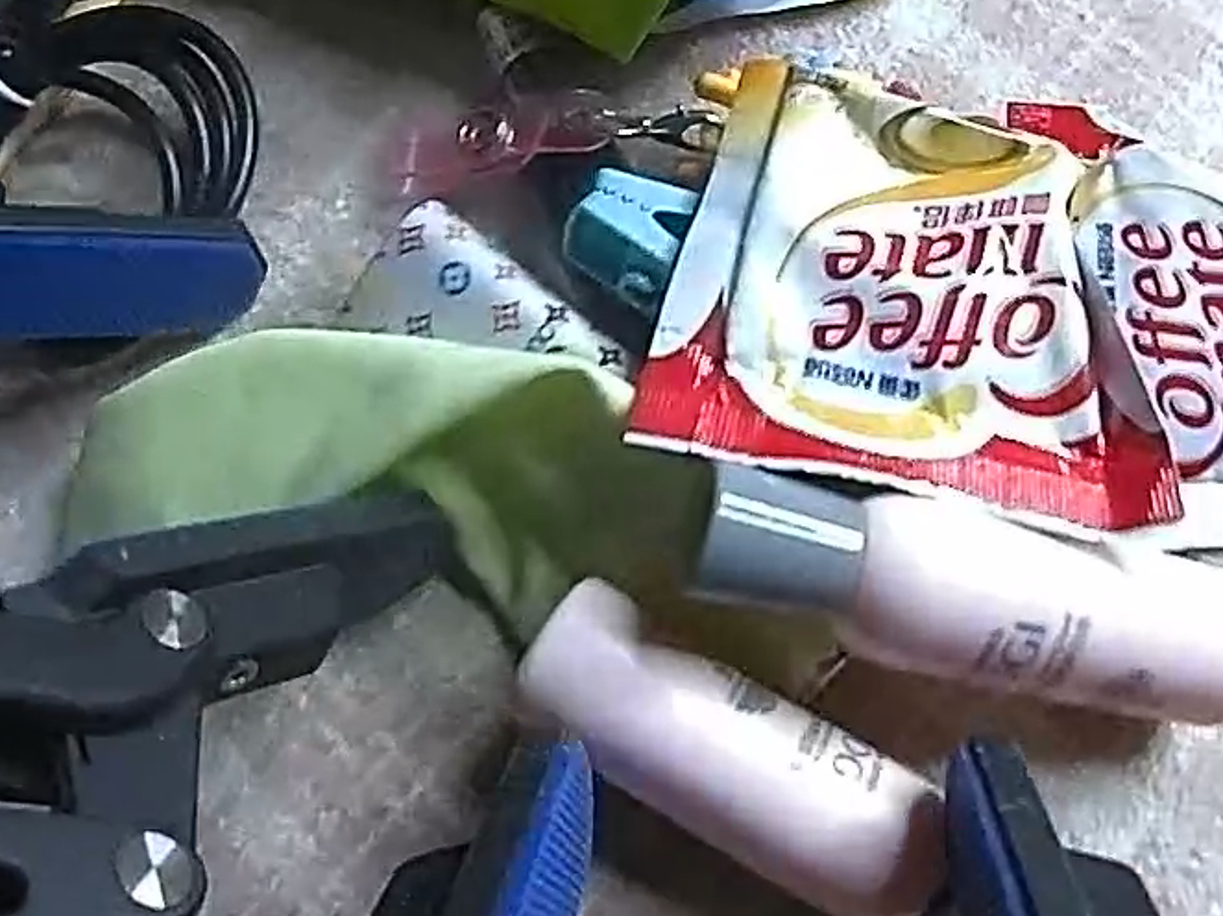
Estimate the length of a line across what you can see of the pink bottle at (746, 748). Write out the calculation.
Physical size ≈ 1.8 cm
Endpoints: (692, 838), (777, 697)
Size in pixels = √((777 − 692)² + (838 − 697)²) = 165 px
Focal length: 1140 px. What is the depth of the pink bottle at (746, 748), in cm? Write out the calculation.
Distance = focal length × physical size ÷ size in pixels = 1140 × 1.8 ÷ 165 = 12.4 cm
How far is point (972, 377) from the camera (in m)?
0.12
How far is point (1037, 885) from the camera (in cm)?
8.6
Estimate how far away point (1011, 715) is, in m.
0.14
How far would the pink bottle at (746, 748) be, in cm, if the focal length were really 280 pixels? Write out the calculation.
Distance = focal length × physical size ÷ size in pixels = 280 × 1.8 ÷ 165 = 3.1 cm
